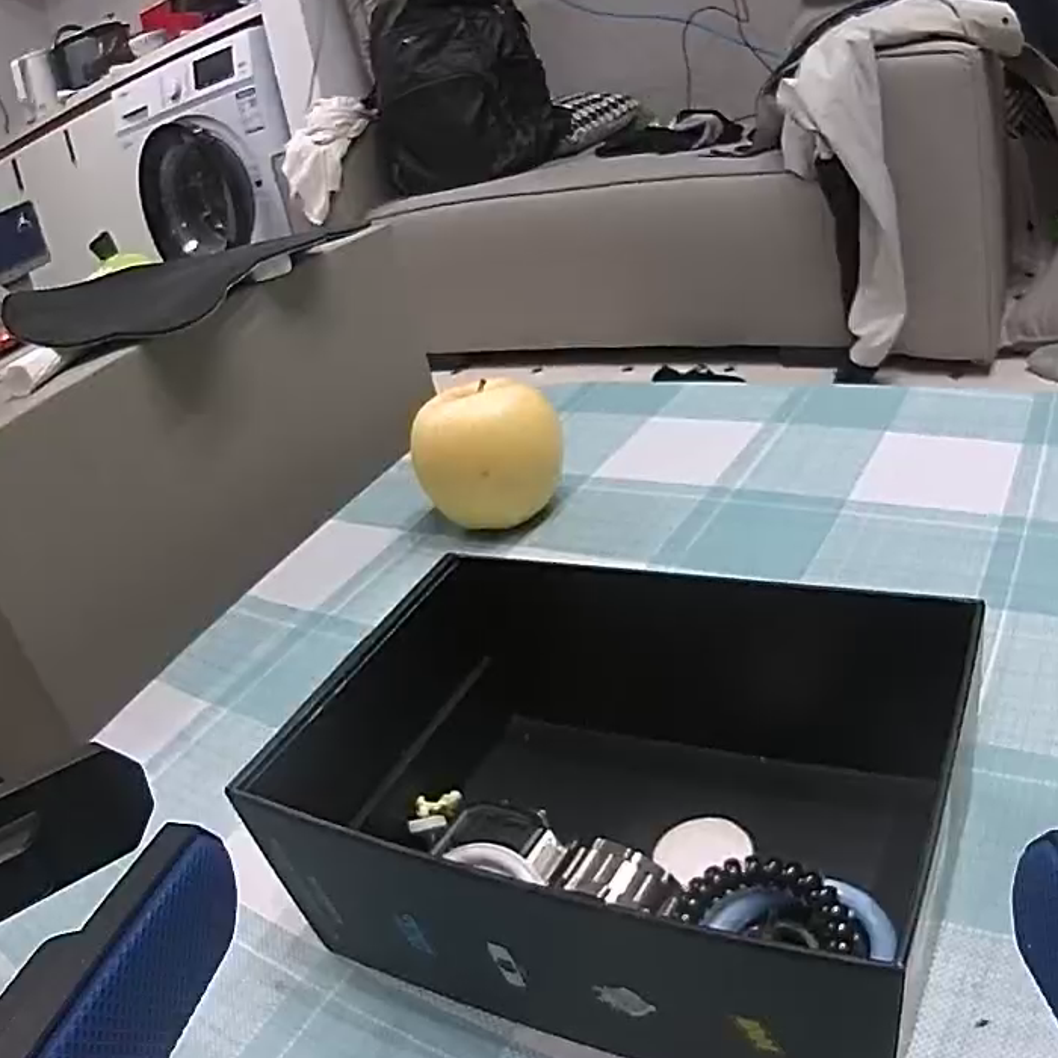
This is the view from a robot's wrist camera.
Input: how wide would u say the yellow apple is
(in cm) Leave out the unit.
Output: 7.3
